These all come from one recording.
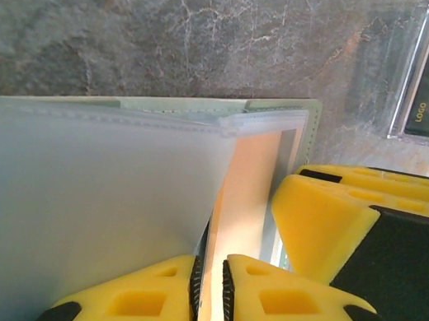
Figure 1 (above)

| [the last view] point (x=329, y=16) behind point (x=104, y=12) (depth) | 6.7 centimeters |
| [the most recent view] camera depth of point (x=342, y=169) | 13.6 centimeters |
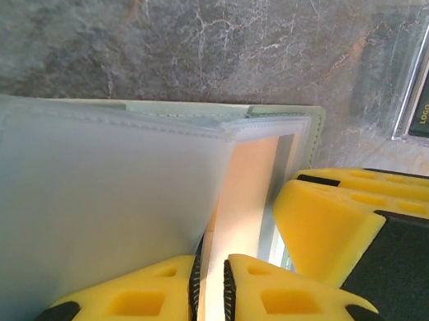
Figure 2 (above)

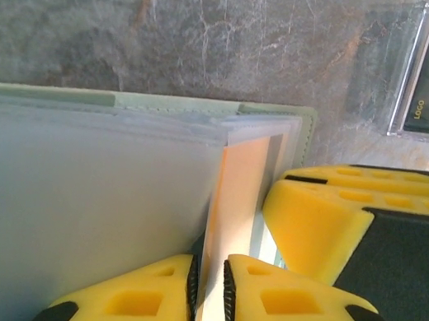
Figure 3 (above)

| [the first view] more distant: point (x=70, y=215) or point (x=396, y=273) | point (x=396, y=273) |
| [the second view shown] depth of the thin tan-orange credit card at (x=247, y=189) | 11.4 centimeters |
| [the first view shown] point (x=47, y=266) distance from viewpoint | 6.2 centimeters |
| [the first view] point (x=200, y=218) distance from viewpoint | 9.1 centimeters |
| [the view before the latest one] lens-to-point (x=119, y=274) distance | 7.6 centimeters |
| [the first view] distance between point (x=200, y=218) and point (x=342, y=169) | 7.3 centimeters |
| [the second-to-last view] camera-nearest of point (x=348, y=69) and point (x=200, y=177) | point (x=200, y=177) |
